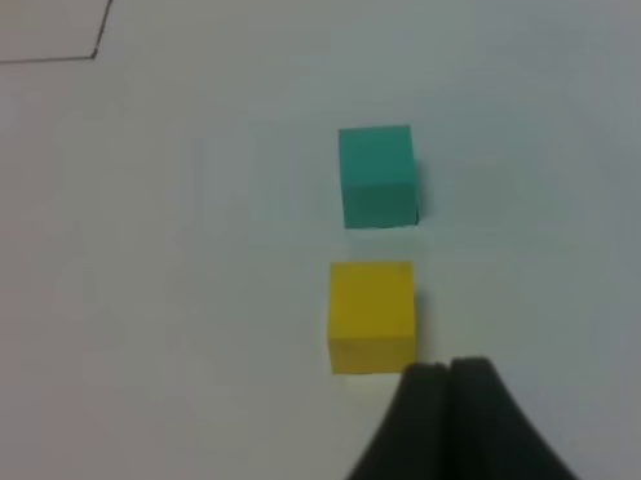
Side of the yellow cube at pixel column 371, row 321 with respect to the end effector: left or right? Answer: left
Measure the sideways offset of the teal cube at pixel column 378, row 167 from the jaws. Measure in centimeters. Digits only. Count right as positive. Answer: -1.4
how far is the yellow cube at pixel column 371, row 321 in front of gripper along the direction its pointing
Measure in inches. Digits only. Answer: 8.4
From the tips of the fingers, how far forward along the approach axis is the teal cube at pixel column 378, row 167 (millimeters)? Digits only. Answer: 294
